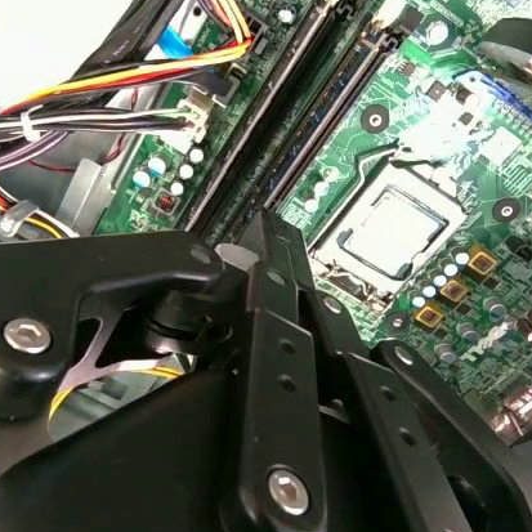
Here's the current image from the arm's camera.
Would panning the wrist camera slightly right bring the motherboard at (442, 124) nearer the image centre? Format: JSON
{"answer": "yes"}
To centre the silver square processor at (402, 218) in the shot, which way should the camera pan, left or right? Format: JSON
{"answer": "right"}
